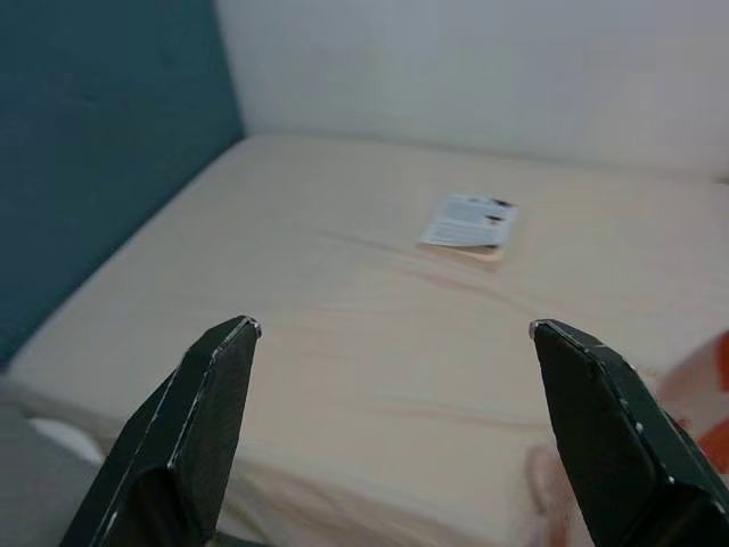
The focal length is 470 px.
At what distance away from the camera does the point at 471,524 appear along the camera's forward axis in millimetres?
511

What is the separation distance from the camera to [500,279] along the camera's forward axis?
0.79 metres

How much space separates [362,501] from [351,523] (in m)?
0.03

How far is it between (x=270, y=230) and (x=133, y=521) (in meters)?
0.87

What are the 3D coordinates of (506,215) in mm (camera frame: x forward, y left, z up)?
(892, -263, 105)

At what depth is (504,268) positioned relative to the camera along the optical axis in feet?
2.64

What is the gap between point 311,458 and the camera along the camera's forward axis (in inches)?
22.43

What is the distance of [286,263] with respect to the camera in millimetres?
843

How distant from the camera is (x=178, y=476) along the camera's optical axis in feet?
0.22

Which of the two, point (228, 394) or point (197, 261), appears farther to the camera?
point (197, 261)

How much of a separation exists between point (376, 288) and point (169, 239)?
431 millimetres

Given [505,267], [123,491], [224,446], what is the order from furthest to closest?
1. [505,267]
2. [224,446]
3. [123,491]

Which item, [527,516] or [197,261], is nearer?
[527,516]

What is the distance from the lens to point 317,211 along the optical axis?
3.113 ft

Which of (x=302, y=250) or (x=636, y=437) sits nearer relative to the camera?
(x=636, y=437)

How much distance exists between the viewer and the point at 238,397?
0.10 metres

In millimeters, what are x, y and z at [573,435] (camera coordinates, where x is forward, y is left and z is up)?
(90, -39, -32)

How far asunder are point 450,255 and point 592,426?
75.7 centimetres

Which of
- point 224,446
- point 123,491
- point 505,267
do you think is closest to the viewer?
point 123,491

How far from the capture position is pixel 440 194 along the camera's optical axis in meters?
0.97

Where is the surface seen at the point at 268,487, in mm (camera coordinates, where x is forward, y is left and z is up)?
(557, 118, -256)

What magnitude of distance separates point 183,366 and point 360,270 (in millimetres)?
740
